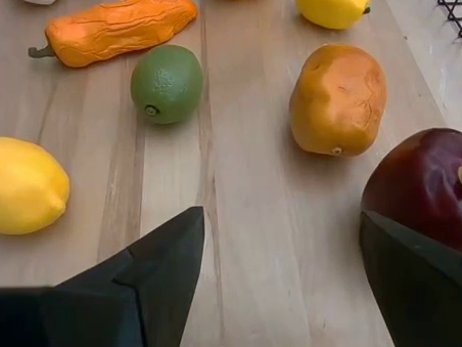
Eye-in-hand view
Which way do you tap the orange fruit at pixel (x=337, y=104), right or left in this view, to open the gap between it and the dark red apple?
Left
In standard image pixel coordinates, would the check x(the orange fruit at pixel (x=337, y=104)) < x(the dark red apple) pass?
Yes
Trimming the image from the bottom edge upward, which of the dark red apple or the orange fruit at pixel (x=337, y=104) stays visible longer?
The orange fruit
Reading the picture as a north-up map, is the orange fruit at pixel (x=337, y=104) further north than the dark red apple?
Yes
